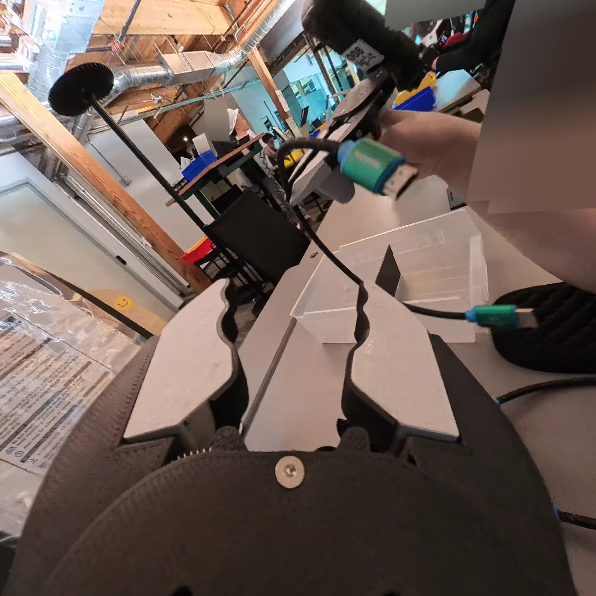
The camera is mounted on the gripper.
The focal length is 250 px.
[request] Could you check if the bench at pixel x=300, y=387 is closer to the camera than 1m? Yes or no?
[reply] Yes
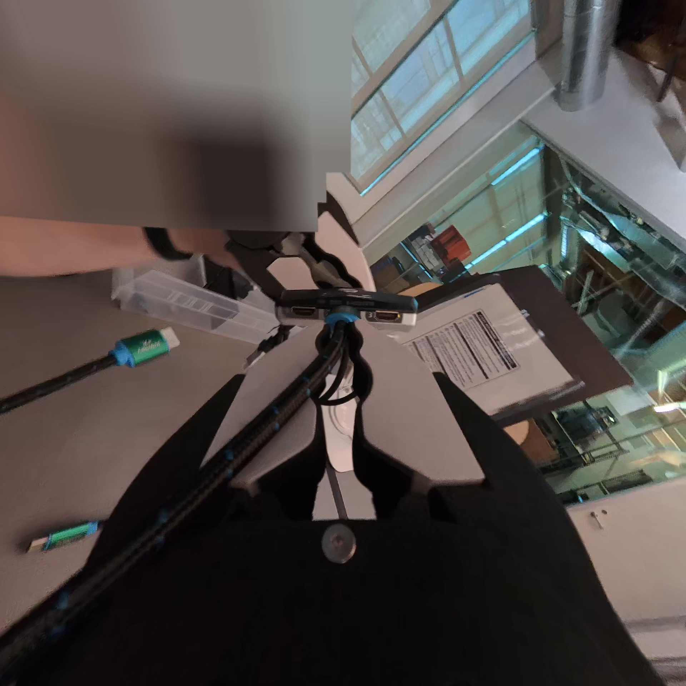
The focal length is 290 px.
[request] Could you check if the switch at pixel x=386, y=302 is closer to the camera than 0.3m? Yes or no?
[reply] Yes
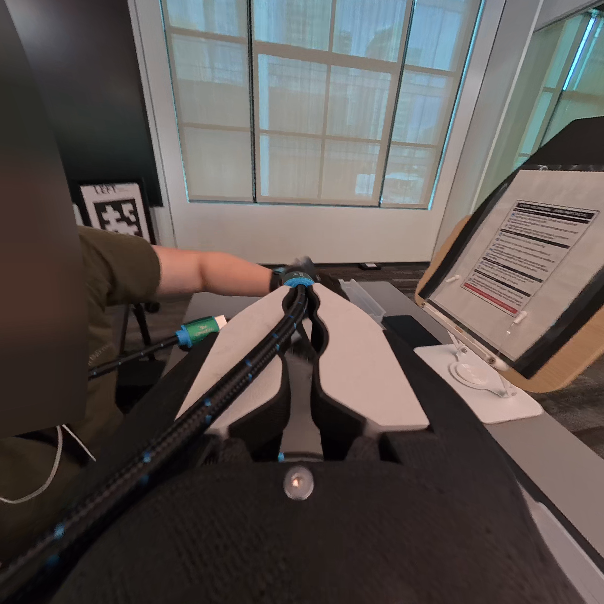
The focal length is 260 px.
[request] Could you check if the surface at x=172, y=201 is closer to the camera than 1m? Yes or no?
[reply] No
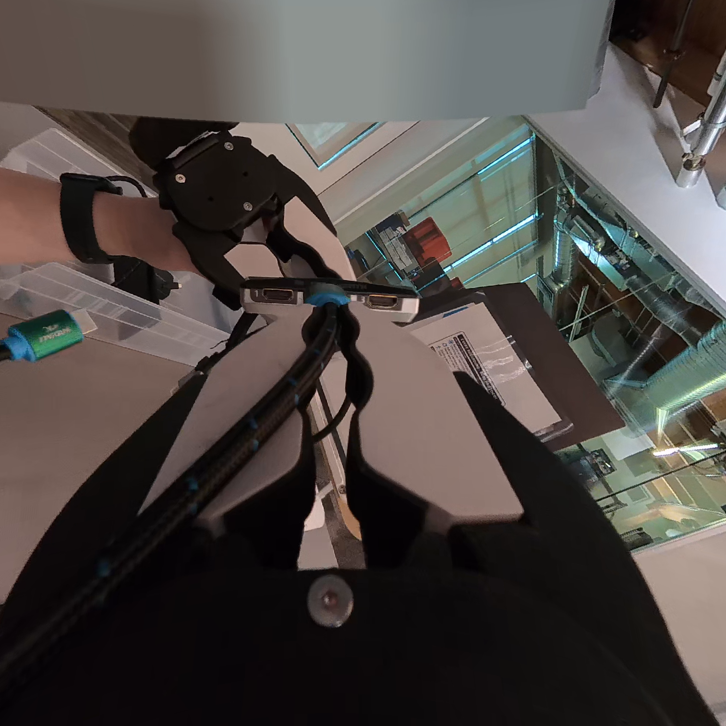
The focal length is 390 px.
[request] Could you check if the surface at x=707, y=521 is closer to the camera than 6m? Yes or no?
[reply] Yes
